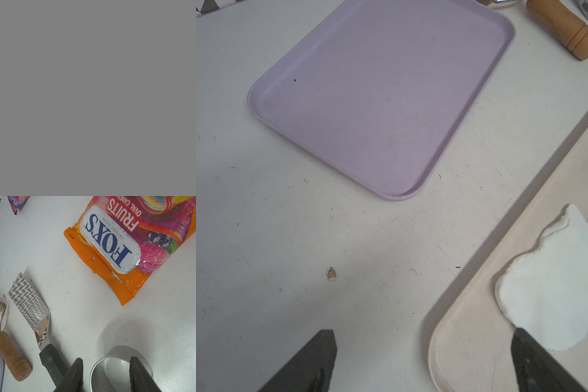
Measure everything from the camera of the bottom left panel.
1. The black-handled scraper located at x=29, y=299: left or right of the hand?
Pretty sure it's left.
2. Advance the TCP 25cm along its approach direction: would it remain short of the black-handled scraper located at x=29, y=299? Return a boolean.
false
